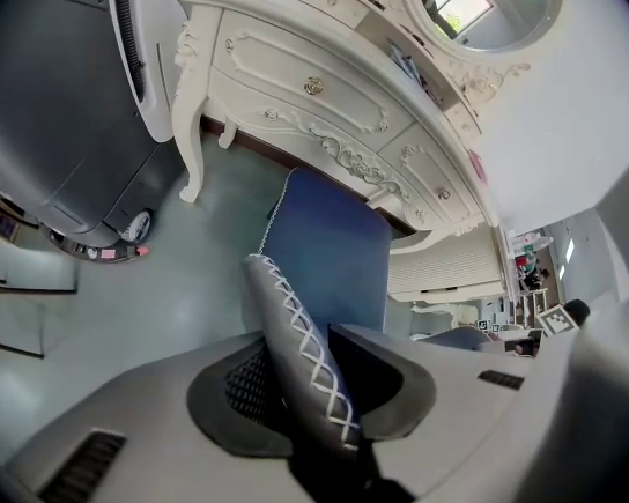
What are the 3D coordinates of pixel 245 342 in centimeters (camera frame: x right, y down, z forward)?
(-3.6, 4.9, 8.4)

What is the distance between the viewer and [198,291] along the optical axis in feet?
2.066

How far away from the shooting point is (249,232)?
0.798 metres

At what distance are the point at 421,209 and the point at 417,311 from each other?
1.203m

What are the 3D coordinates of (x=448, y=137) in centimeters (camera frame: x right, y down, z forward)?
(28.5, -23.7, 27.5)

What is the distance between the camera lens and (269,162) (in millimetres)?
935

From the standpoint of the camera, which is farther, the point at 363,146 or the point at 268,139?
the point at 268,139

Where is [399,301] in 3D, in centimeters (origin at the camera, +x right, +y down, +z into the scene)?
(61.0, 36.0, 116.9)

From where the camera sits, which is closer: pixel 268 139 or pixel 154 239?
pixel 154 239

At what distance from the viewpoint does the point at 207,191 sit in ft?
2.374

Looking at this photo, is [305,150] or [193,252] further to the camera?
[305,150]

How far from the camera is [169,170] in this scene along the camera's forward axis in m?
0.536

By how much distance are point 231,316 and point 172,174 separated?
667mm

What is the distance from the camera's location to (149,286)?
1.732 feet

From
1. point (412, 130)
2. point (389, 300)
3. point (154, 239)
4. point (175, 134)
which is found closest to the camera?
point (412, 130)

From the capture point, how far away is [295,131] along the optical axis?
1.089ft

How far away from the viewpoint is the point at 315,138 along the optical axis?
34.9 centimetres

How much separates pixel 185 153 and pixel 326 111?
1.423 ft

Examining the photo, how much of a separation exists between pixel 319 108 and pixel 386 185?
27.1cm

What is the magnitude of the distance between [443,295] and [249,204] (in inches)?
45.47

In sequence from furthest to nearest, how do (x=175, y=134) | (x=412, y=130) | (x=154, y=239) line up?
(x=154, y=239)
(x=175, y=134)
(x=412, y=130)

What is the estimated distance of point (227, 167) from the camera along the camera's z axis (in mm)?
796

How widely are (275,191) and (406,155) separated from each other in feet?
2.367
